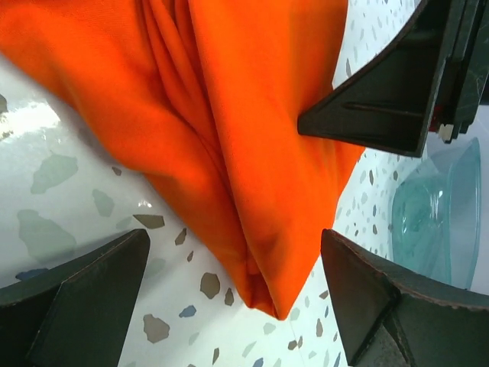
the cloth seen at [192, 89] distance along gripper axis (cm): 3.7
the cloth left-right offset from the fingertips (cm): left: 1.6
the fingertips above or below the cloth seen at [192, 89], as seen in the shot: below
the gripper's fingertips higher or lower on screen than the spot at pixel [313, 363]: higher
